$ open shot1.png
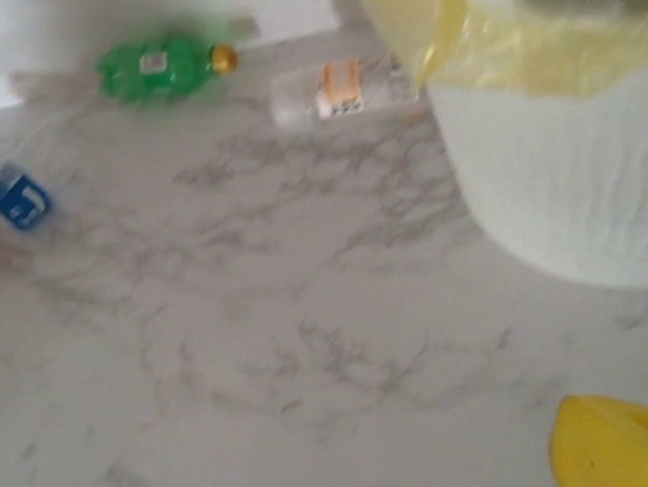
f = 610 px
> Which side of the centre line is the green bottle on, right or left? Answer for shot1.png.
left
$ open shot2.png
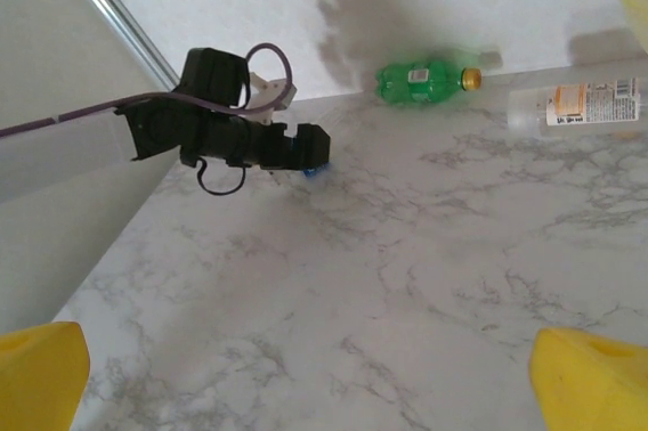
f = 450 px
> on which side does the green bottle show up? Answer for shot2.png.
right
